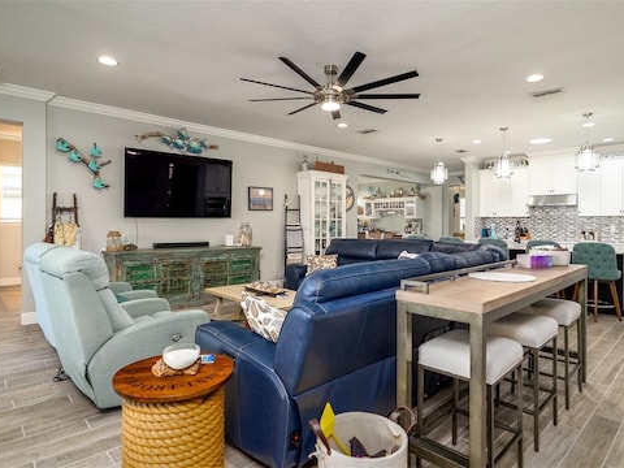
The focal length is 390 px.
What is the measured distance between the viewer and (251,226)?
6370 millimetres

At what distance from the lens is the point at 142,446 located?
1.54 meters

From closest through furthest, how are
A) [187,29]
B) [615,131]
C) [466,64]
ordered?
[187,29] < [466,64] < [615,131]

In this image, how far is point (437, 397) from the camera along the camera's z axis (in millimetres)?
2578

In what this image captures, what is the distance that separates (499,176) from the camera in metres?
5.48

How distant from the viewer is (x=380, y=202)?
11938 millimetres

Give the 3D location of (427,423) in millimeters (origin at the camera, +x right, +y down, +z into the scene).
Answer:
(575, 944, 1928)

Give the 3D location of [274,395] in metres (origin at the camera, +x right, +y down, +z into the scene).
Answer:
(-0.16, 0.71, 1.69)

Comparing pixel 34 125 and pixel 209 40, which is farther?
pixel 34 125

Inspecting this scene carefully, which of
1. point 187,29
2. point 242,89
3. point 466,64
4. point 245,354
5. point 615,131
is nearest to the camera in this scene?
point 245,354

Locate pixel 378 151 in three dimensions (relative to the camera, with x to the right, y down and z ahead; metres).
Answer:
(1.31, -1.62, 7.57)

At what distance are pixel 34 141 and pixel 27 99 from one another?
45cm

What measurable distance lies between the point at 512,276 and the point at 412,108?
309 centimetres

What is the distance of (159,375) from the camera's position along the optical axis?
162 cm

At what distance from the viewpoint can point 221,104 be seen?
15.2 ft

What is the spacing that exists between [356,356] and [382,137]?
198 inches

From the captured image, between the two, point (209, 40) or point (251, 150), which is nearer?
point (209, 40)

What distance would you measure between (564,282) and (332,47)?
238 centimetres

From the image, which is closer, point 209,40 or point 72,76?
point 209,40

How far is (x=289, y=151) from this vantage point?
6.85 m

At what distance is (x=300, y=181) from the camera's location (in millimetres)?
6869

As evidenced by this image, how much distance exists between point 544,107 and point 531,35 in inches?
80.2

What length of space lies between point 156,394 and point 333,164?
6.07m
